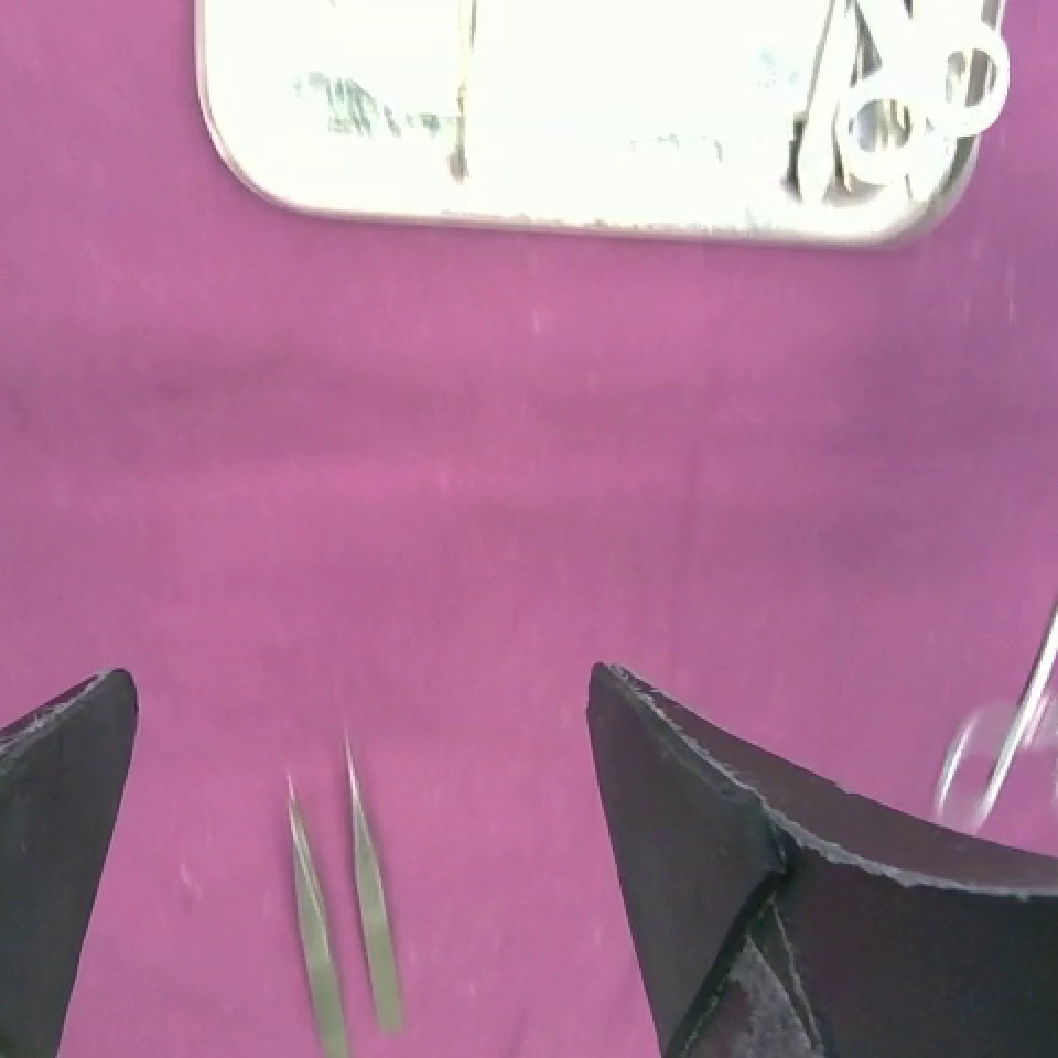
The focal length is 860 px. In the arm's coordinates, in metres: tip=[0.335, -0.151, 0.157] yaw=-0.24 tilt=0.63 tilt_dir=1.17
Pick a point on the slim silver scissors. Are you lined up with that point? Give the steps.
Slim silver scissors: at (918, 45)
Going straight down, the gripper lands at: (332, 515)
Error right in the image ~ 0.188 m
Error up in the image ~ 0.151 m
Image right, in the arm's axes = (cos(yaw), sin(yaw)) = (cos(-0.24), sin(-0.24)) = (0.971, -0.238)
Image up, in the arm's axes = (-sin(yaw), cos(yaw)) = (0.238, 0.971)
Move = error right * image right + error up * image up = 0.188 * (0.971, -0.238) + 0.151 * (0.238, 0.971) = (0.218, 0.102) m
Goal = tip + move = (0.335, -0.151) + (0.218, 0.102) = (0.553, -0.049) m
Length of the move = sqrt(0.218**2 + 0.102**2) = 0.241 m
Lined up (within 0.02 m)? 0.241 >= 0.02, so no
